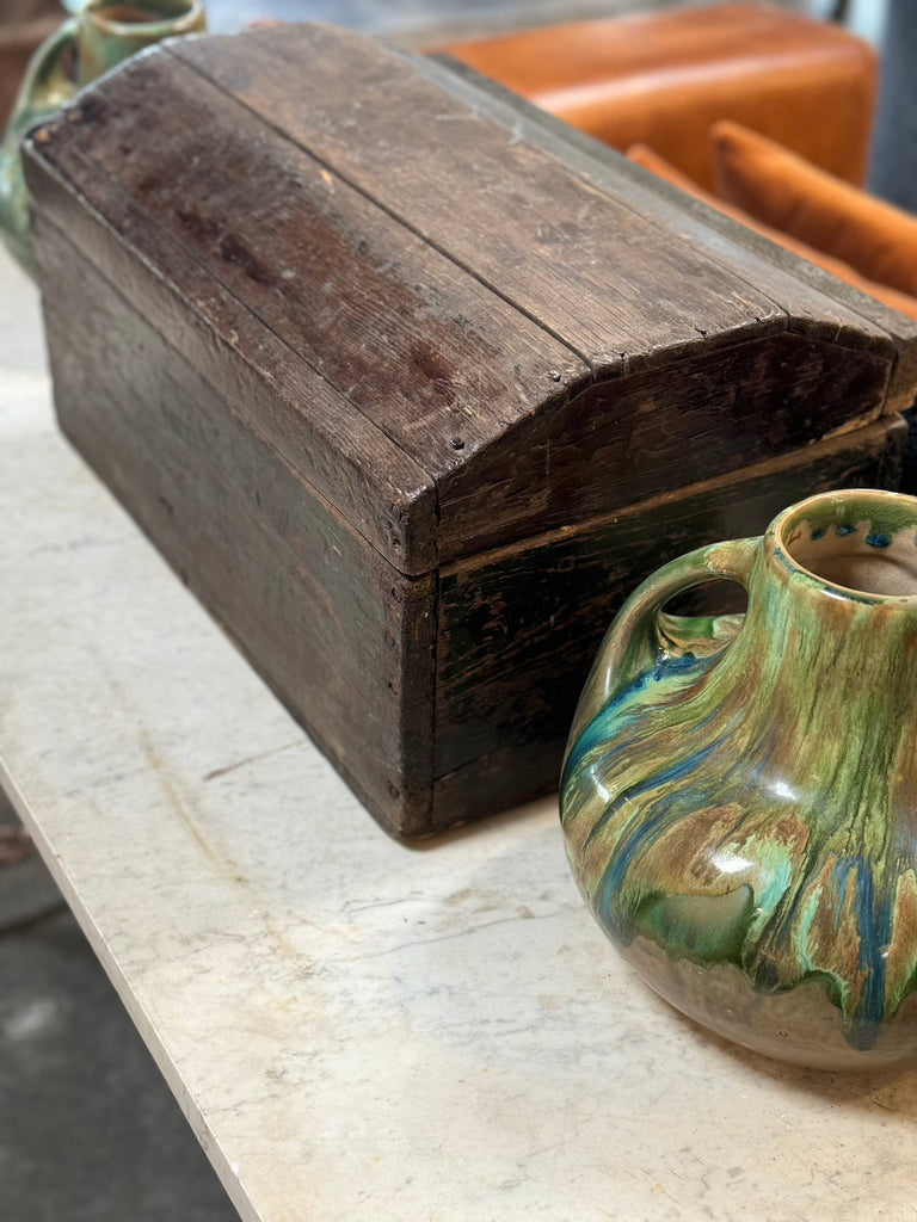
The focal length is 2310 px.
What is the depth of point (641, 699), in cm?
84.8
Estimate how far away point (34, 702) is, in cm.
101.6
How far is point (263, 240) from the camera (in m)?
0.96
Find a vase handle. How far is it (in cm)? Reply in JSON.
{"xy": [664, 628], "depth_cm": 87.1}
